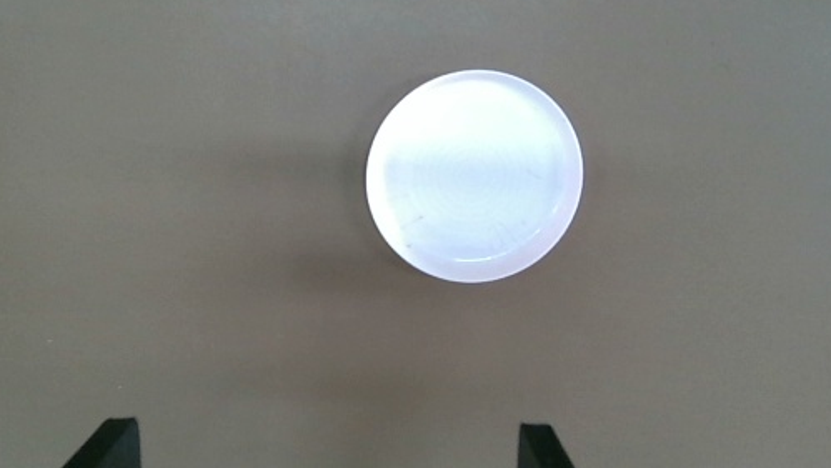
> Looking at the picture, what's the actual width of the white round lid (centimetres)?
~18.3 cm.
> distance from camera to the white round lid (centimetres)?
~56.5 cm.
